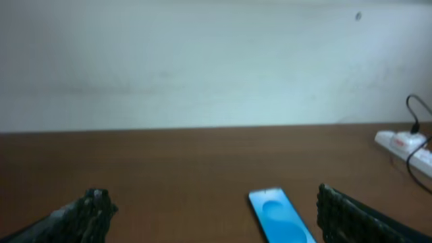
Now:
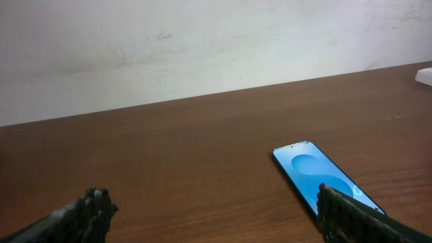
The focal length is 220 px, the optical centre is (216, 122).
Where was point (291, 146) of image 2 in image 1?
[265, 192]
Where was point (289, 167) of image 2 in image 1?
[260, 210]
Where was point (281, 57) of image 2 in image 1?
[267, 103]
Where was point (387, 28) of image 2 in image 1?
[356, 92]
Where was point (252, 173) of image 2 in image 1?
[229, 213]
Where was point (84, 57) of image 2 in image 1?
[90, 80]
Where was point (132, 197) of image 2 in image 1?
[123, 223]
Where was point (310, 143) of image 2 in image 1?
[280, 190]
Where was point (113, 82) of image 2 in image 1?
[113, 105]
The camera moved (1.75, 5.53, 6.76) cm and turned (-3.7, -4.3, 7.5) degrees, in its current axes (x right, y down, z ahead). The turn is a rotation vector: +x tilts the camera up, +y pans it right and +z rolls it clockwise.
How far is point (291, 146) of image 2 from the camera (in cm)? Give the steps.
In image 1: (265, 192)
Lens distortion: small
With the camera's turn undone = (265, 192) rotated by (3.7, 4.3, -7.5) degrees = (290, 170)
Parallax in y = 170 - 146 = 24 px
Pixels from centre = 170 - 122 = 48 px
Depth = (focal length · move down - pixels from centre · move ahead) / parallax = (220 · 5.53 - 48 · 6.76) / 24 = (1216.6 - 324.48) / 24 = 892.12 / 24 = 37.2 cm
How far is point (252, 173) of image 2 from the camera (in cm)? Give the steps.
In image 1: (229, 213)
Lens distortion: small
With the camera's turn undone = (229, 213) rotated by (3.7, 4.3, -7.5) degrees = (256, 194)
Parallax in y = 194 - 173 = 21 px
Pixels from centre = 194 - 122 = 72 px
Depth = (focal length · move down - pixels from centre · move ahead) / parallax = (220 · 5.53 - 72 · 6.76) / 21 = (1216.6 - 486.72) / 21 = 729.88 / 21 = 34.8 cm
